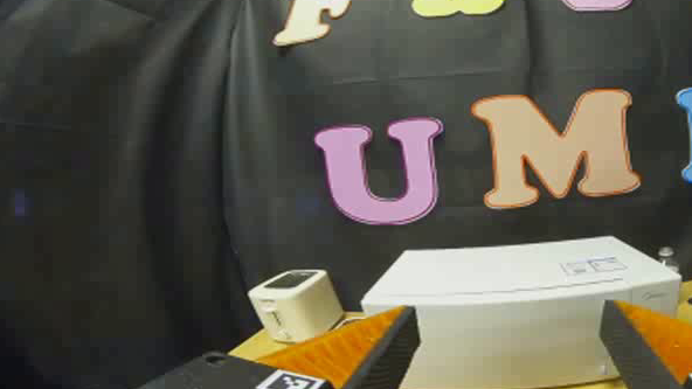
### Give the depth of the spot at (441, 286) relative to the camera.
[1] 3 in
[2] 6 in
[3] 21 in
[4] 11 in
3

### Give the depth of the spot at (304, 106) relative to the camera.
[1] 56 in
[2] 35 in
2

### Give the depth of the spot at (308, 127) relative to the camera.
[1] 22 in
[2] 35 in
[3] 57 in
2

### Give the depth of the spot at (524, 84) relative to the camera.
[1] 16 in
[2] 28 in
2

